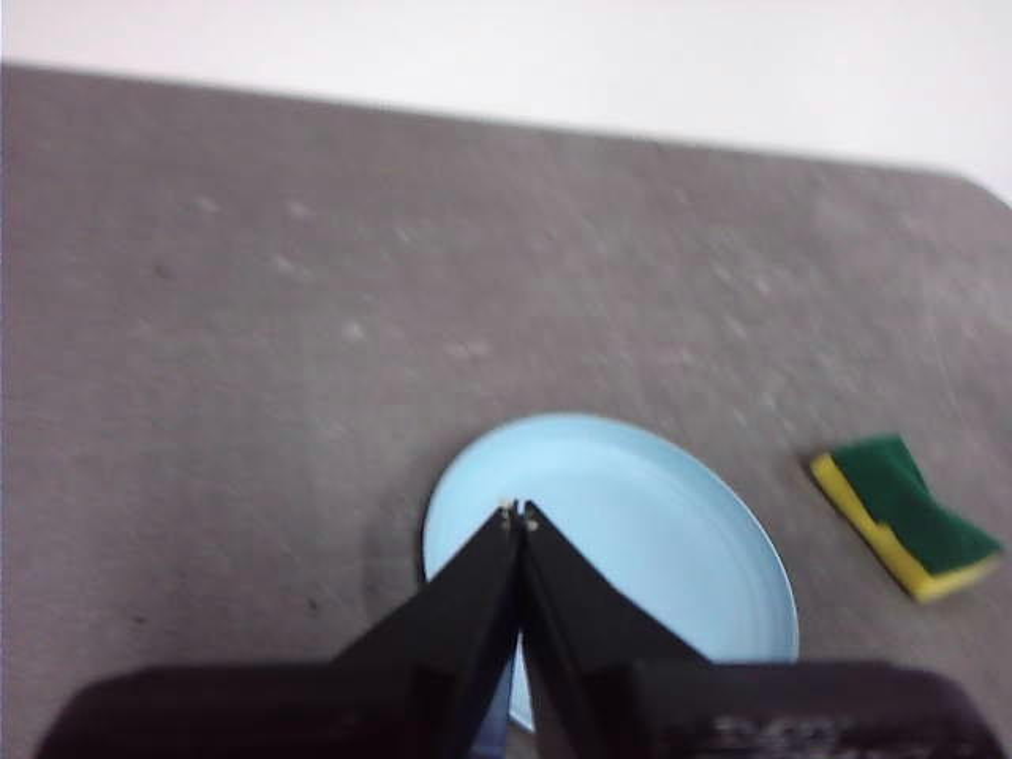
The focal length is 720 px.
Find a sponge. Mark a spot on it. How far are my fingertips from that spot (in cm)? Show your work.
Where the fingertips would meet: at (517, 525), depth: about 13.3 cm
Sponge: at (908, 513), depth: about 44.3 cm
Forward = object depth - fingertip depth = 44.3 - 13.3 = 31.0 cm
Right of the fingertips: about 23.9 cm
Down from the fingertips: about 5.4 cm
Straight-line distance = sqrt(forward^2 + right^2 + down^2) = sqrt(31.0^2 + 23.9^2 + 5.4^2) = 39.5 cm
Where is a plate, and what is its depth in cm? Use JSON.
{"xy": [647, 547], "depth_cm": 41.5}
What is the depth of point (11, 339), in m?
0.402
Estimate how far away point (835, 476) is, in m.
0.481
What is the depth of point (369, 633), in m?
0.087
